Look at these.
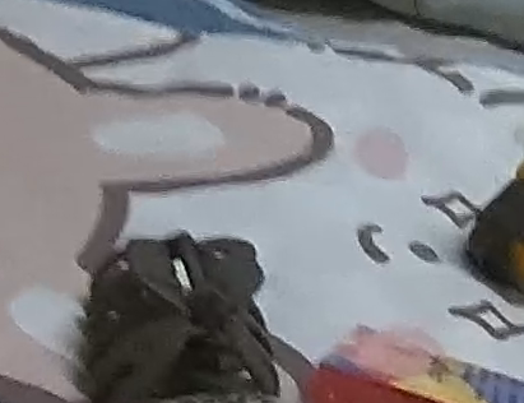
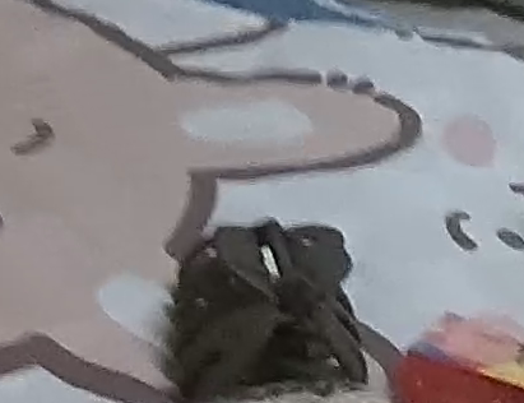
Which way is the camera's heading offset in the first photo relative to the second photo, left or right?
right
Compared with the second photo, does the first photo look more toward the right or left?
right
